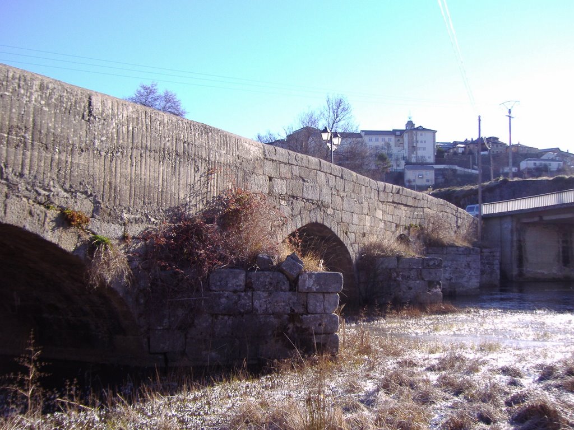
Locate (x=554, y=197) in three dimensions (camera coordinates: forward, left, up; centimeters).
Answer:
(2234, -1106, 71)

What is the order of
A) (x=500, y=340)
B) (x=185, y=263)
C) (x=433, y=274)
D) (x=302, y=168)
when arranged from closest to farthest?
(x=185, y=263), (x=500, y=340), (x=302, y=168), (x=433, y=274)

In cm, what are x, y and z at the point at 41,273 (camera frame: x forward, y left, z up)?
(575, 261, -62)

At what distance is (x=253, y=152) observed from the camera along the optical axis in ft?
25.8

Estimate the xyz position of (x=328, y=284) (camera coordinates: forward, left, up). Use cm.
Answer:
(648, -50, -83)

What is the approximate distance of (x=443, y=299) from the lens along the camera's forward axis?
600 inches

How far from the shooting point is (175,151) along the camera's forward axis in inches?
254

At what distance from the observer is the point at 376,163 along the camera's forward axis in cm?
3956

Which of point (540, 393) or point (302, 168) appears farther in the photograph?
point (302, 168)

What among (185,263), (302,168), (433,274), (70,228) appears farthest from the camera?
(433,274)

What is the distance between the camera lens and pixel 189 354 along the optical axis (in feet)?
19.2

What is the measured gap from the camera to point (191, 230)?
6.27 metres

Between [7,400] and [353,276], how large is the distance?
7.73 m

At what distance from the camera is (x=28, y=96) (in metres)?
4.92

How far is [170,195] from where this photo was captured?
632 centimetres

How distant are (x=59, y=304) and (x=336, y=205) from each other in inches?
220

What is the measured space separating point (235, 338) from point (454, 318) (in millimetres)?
5786

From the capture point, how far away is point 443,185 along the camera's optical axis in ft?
174

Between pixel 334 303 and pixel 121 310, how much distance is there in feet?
8.09

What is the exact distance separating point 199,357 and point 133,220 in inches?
64.9

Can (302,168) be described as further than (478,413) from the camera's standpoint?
Yes

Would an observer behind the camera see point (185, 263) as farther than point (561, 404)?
Yes

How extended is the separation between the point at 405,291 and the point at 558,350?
4949 mm
